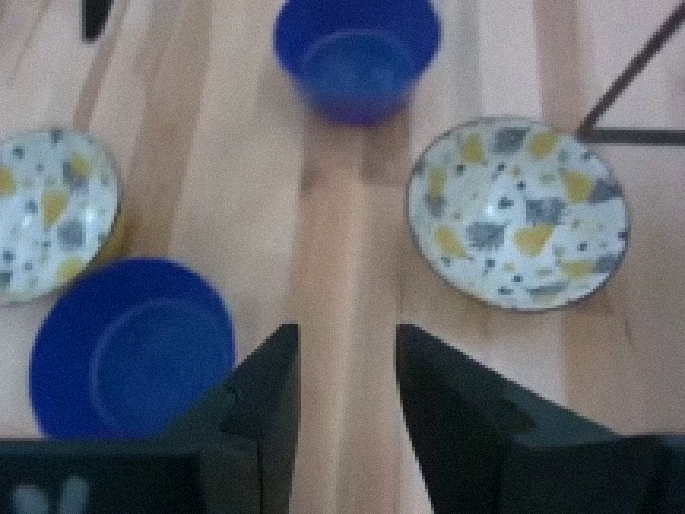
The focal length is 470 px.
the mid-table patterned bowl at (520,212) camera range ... 30.0cm
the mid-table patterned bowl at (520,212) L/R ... right
